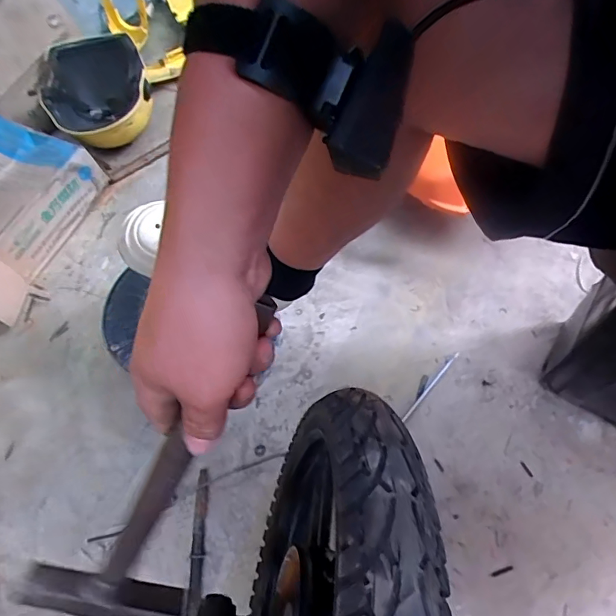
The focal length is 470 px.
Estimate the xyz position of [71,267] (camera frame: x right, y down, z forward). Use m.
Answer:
(-0.474, -0.082, 0.948)

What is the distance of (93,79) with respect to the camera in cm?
111.7

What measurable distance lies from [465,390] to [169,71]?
1140 millimetres

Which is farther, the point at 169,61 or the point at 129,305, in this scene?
the point at 169,61

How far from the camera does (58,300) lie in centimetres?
90.9

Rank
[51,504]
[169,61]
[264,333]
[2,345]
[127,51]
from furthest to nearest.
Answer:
[169,61] > [127,51] > [2,345] > [51,504] > [264,333]

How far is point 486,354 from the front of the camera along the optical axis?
0.835 m

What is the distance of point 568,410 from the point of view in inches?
31.05

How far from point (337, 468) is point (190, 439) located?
9.3 centimetres

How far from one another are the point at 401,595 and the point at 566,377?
0.599 metres

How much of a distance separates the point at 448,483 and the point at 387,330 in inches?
10.91

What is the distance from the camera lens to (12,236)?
86.6cm

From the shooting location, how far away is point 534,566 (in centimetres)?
67.4

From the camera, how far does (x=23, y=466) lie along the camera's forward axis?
77.2cm

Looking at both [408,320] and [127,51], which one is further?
[127,51]

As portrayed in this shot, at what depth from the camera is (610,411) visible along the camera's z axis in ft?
2.393

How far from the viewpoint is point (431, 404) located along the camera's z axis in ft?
2.591

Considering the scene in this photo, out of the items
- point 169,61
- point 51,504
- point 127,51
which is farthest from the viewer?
point 169,61

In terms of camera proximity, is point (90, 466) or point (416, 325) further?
point (416, 325)

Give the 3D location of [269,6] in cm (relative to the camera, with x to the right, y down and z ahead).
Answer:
(-1.6, -12.3, 19.3)

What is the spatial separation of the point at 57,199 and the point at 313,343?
1.916 ft

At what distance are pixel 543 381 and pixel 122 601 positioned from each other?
681 mm

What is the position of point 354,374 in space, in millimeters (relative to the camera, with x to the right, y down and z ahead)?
(81, 114, 819)
